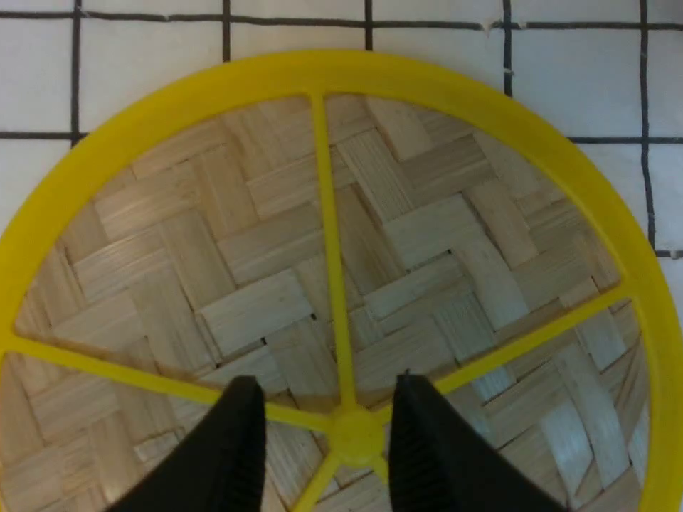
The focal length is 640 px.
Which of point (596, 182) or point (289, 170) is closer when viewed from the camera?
point (289, 170)

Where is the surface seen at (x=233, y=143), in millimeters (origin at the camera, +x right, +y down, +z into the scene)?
(-31, -32, 184)

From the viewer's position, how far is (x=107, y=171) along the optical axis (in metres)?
0.182

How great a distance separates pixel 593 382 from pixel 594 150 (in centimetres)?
7.7

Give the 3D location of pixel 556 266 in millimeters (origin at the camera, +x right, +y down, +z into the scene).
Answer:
(64, 3, 193)

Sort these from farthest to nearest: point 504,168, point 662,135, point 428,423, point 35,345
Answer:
point 662,135 → point 504,168 → point 35,345 → point 428,423

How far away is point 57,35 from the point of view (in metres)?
0.196

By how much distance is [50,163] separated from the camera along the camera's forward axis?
0.631 feet

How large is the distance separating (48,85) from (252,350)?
10.4 centimetres

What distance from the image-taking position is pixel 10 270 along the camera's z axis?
0.176 meters

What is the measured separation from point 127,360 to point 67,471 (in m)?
0.033

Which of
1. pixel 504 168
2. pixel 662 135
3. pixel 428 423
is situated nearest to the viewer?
pixel 428 423

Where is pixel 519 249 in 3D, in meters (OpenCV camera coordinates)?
(0.052, -0.002, 0.190)

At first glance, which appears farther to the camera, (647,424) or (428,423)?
(647,424)

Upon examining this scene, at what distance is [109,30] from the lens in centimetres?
19.8

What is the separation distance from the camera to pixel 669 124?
0.222m

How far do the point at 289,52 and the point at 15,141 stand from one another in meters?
0.087

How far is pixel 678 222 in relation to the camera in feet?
0.724

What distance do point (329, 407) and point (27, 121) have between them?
0.124 meters

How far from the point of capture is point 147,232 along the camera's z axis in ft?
0.580

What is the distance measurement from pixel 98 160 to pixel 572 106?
0.152m

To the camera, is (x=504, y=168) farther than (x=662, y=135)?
No

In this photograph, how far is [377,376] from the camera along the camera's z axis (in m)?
0.172
